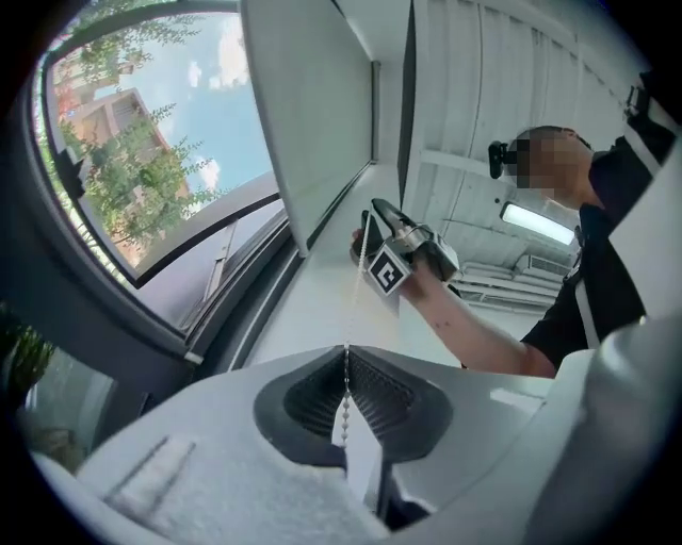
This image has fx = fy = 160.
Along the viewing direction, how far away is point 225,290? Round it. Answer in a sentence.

The depth is 9 in.

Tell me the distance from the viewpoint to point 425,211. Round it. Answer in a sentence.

The camera is 63 in from point 425,211.

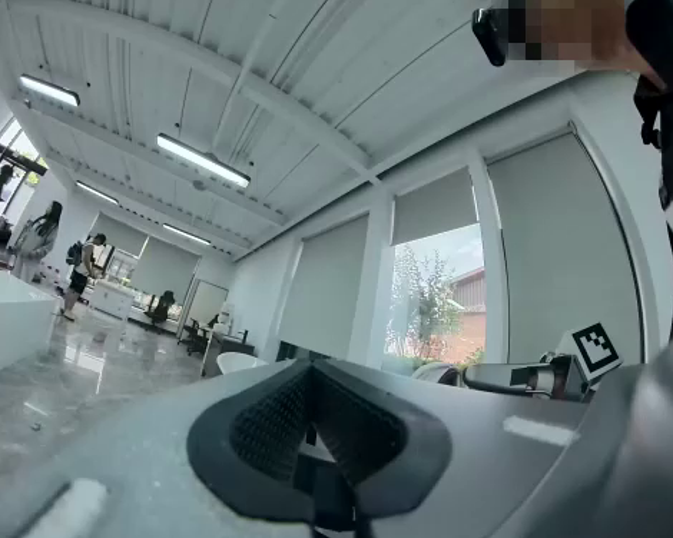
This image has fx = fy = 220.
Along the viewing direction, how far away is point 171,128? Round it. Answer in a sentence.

The depth is 70 in.

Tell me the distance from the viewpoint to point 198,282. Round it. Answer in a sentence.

The camera is 159 in from point 198,282.

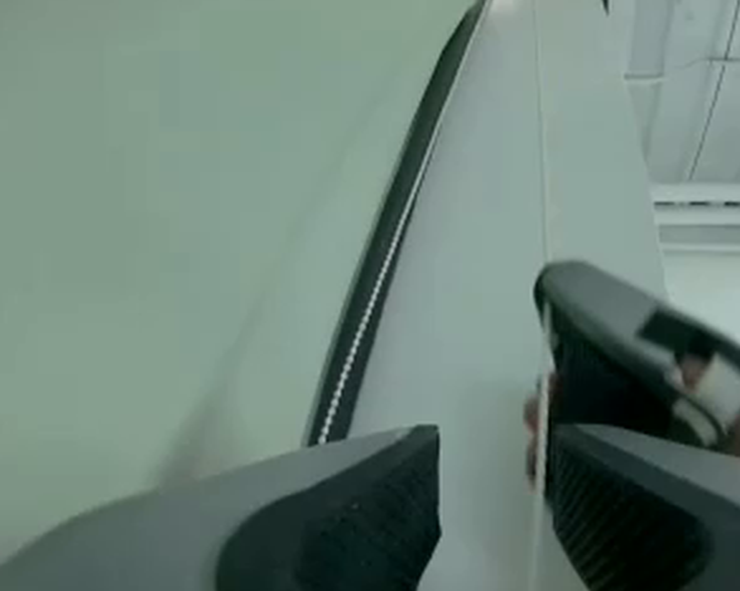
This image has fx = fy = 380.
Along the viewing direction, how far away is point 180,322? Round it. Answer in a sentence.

The depth is 7 in.

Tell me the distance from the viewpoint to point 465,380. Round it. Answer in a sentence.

The camera is 10 in from point 465,380.

